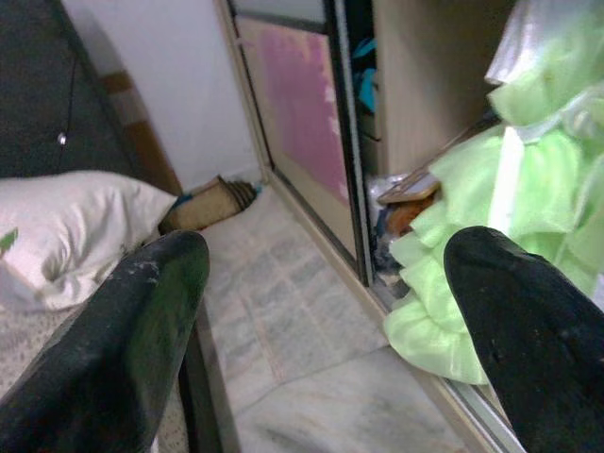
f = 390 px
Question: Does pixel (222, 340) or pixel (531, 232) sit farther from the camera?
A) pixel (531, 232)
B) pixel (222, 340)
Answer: B

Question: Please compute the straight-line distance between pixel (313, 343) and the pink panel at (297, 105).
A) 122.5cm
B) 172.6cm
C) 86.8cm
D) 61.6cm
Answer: D

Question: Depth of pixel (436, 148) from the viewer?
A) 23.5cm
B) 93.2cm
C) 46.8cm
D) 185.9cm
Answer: B

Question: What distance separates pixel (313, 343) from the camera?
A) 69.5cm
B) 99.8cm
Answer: B

